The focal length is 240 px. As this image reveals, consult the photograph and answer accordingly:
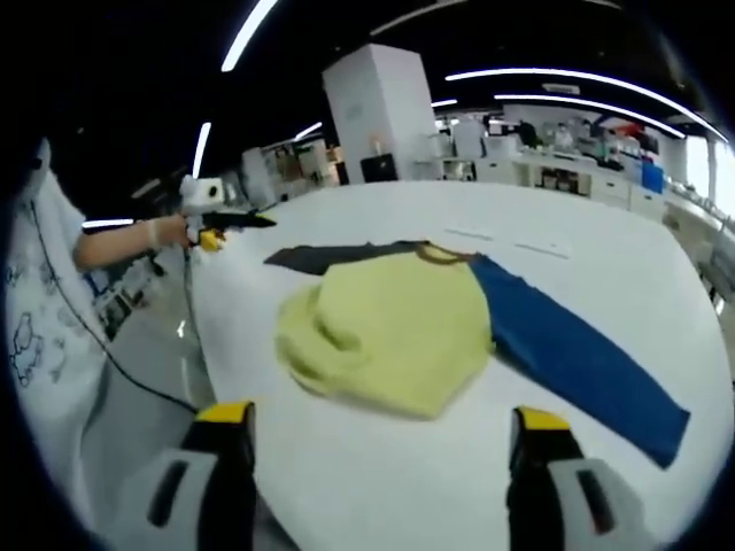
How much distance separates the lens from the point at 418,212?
713mm

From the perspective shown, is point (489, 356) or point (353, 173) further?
point (353, 173)

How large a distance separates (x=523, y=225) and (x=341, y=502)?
2.100ft

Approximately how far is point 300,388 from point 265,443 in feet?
0.271

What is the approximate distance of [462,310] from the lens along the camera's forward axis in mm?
315

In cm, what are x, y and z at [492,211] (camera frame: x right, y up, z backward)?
(33.0, 24.3, -62.2)

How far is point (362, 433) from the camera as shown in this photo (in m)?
0.208

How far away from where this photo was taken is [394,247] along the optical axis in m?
0.511

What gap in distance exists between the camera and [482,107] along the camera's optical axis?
4115 millimetres

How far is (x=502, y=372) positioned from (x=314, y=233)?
701 millimetres

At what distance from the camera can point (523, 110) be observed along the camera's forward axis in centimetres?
371.2

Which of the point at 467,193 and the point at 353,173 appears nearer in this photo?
the point at 467,193

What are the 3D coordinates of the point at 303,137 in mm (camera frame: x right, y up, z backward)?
(-1861, 3909, -4851)

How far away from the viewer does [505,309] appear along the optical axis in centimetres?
29.8

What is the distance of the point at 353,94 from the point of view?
228.7 cm

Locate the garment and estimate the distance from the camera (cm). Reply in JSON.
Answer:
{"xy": [396, 327], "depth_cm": 31.2}

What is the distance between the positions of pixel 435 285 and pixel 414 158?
285.5 cm

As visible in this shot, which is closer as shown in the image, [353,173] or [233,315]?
[233,315]
